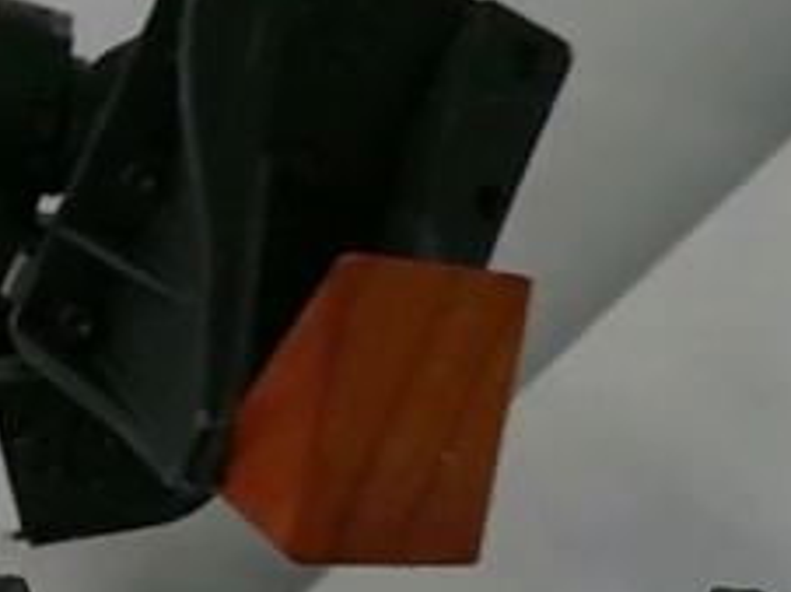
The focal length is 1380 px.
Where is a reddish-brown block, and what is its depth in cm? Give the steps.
Position in the image: (369, 429)
Opposite edges: (346, 563), (403, 260)
Apparent size = sqrt((403 - 346)^2 + (563 - 260)^2) = 308 px
Actual size: about 4.1 cm
Distance from the camera = focal length * actual size / apparent size = 1380 * 4.1 / 308 = 18.4 cm
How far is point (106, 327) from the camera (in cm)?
26.1
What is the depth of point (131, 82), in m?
0.259
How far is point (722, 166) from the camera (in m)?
0.859
